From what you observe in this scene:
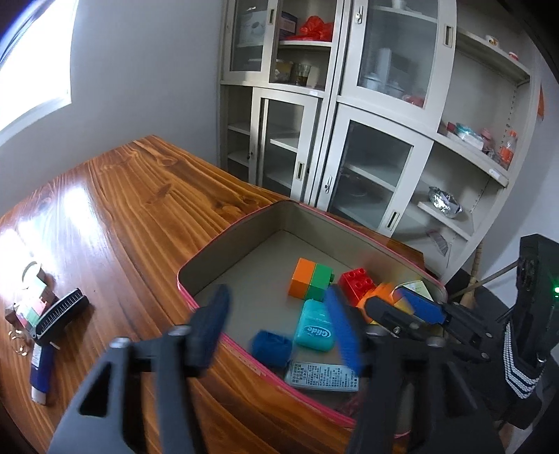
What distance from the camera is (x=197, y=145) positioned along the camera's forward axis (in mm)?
1365

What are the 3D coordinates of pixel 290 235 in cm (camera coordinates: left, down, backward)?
(-2.1, 0.3, -30.9)

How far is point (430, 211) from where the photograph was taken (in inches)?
30.12

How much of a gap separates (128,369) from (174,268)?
210 millimetres

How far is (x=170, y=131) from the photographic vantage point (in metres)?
1.14

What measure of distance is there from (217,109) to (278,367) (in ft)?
5.11

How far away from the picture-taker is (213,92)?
1.19 metres

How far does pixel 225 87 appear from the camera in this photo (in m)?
1.19

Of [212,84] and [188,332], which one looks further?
[212,84]

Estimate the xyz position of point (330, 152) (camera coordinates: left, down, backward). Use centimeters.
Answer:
(-25.9, -38.5, -94.2)

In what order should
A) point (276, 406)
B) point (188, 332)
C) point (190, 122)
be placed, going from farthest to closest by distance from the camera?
point (190, 122) → point (276, 406) → point (188, 332)

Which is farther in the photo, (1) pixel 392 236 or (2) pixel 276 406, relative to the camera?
(1) pixel 392 236

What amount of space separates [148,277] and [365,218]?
1069 mm

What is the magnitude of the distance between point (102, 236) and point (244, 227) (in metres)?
0.25

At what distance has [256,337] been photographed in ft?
0.55

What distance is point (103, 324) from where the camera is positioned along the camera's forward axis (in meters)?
0.17

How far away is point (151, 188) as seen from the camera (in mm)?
373

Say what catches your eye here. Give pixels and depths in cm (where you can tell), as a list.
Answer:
- red brick (356, 283): 22.7 cm
- blurred blue block (271, 347): 16.0 cm
- black comb (60, 314)
- pink-rimmed tin (217, 244): 21.4 cm
- blue tube (41, 370)
- teal floss box (314, 326): 19.1 cm
